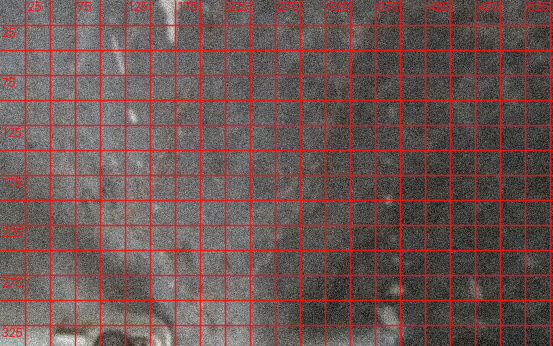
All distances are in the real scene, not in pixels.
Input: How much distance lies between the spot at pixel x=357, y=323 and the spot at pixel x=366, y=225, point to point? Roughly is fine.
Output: about 1 inch
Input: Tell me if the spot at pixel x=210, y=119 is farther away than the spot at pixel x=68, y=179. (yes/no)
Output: no
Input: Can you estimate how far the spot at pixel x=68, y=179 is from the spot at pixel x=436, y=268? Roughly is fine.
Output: about 5 inches
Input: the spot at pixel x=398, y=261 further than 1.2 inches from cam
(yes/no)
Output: yes
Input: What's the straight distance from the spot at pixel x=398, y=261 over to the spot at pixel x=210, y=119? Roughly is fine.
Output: about 2 inches
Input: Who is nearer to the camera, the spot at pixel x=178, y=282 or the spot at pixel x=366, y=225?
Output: the spot at pixel x=366, y=225
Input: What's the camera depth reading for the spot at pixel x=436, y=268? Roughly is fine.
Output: about 2 inches
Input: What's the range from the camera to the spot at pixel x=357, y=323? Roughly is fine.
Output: about 3 inches
